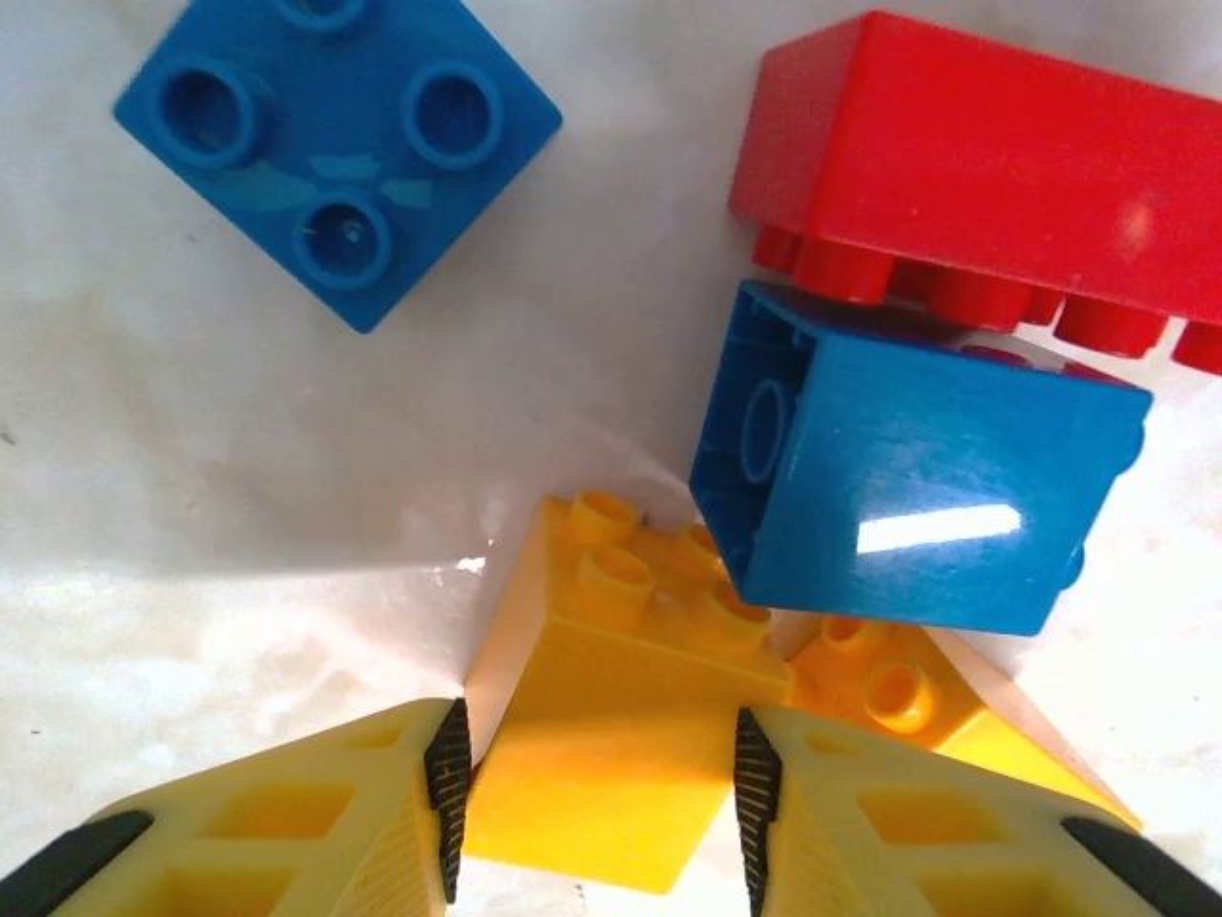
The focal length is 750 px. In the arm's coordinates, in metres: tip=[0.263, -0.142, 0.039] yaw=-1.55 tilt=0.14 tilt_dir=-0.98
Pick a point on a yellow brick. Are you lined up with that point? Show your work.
Yellow brick: pixel (592, 728)
Where the gripper would land: (604, 739)
Gap right in the image ≈ -0.002 m
Gap up in the image ≈ 0.004 m
Image right, in the arm's axes = (cos(yaw), sin(yaw)) = (cos(-1.55), sin(-1.55)) = (0.021, -1.000)
Image up, in the arm's axes = (-sin(yaw), cos(yaw)) = (1.000, 0.021)
Move = gap right × image right + gap up × image up = -0.002 × (0.021, -1.000) + 0.004 × (1.000, 0.021) = (0.004, 0.002) m
Target = tip + move = (0.263, -0.142) + (0.004, 0.002) = (0.267, -0.140) m
Length of the move = √(0.004² + 0.002²) = 0.004 m
Lined up (within 0.02 m)? 0.004 < 0.02, so yes
